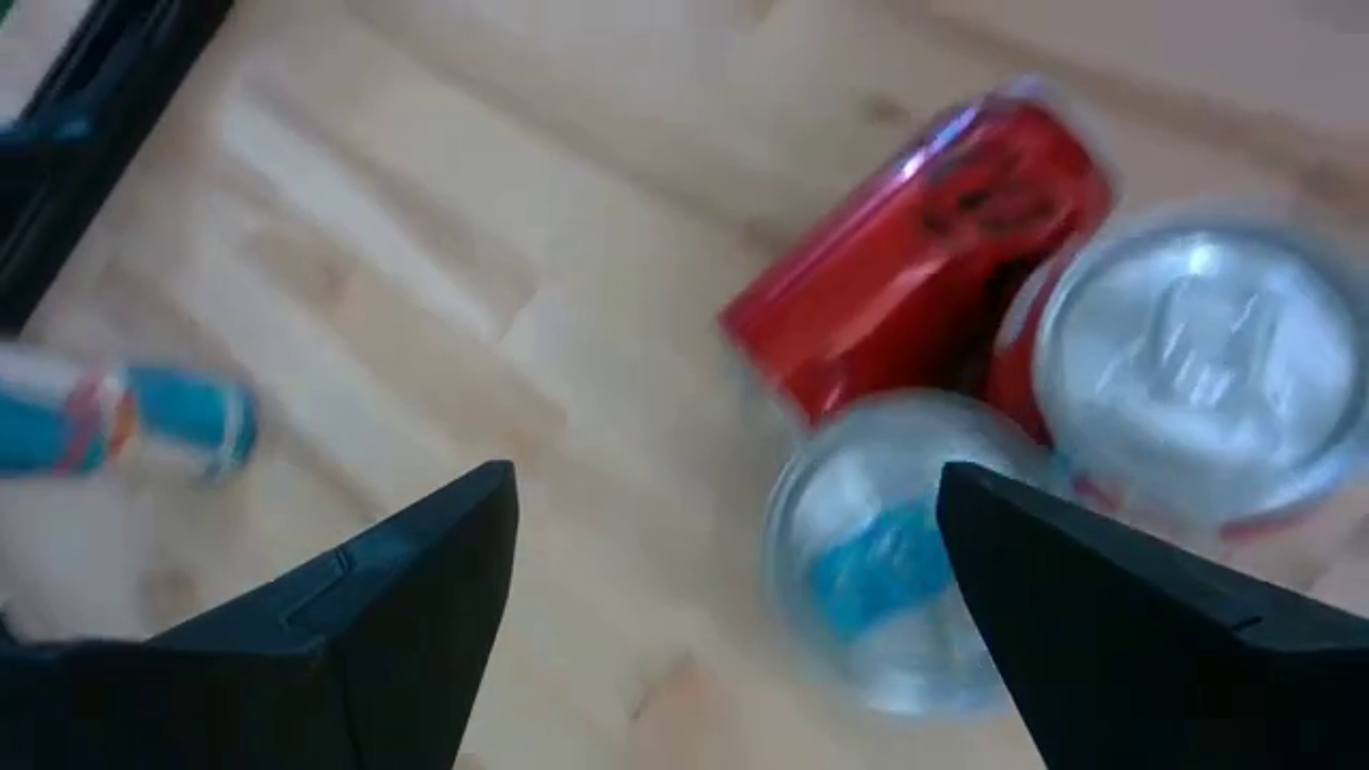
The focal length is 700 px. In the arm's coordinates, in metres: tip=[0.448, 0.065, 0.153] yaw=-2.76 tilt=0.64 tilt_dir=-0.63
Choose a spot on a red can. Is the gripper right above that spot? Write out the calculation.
Red can: at (867, 313)
Going straight down, the gripper lands at: (785, 502)
Gap right in the image ≈ 0.008 m
Gap up in the image ≈ 0.054 m
Image right, in the arm's axes = (cos(yaw), sin(yaw)) = (cos(-2.76), sin(-2.76)) = (-0.928, -0.372)
Image up, in the arm's axes = (-sin(yaw), cos(yaw)) = (0.372, -0.928)
Move = gap right × image right + gap up × image up = 0.008 × (-0.928, -0.372) + 0.054 × (0.372, -0.928) = (0.013, -0.053) m
Target = tip + move = (0.448, 0.065) + (0.013, -0.053) = (0.461, 0.012) m
Distance to move = √(0.013² + (-0.053)²) = 0.055 m
Lined up (within 0.02 m)? 0.055 ≥ 0.02, so no
